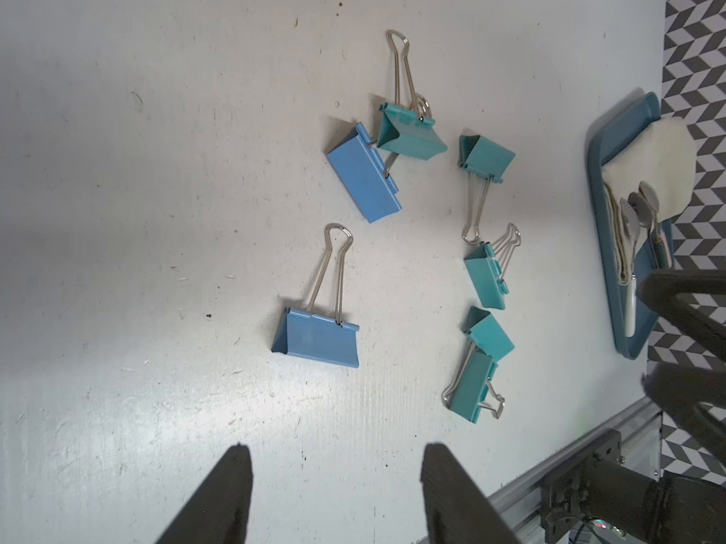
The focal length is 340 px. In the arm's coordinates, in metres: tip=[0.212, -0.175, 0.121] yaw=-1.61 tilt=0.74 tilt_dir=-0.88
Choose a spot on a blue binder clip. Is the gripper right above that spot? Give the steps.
Blue binder clip: pixel (313, 336)
Spot straight below the gripper: (208, 359)
Error right in the picture ≈ 0.056 m
Error up in the picture ≈ 0.006 m
Picture right, in the arm's axes = (cos(yaw), sin(yaw)) = (cos(-1.61), sin(-1.61)) = (-0.039, -0.999)
Picture up, in the arm's axes = (-sin(yaw), cos(yaw)) = (0.999, -0.039)
Move = error right × picture right + error up × picture up = 0.056 × (-0.039, -0.999) + 0.006 × (0.999, -0.039) = (0.004, -0.056) m
Goal = tip + move = (0.212, -0.175) + (0.004, -0.056) = (0.216, -0.231) m
Distance to move = √(0.004² + (-0.056)²) = 0.056 m
Lined up (within 0.02 m)? 0.056 ≥ 0.02, so no
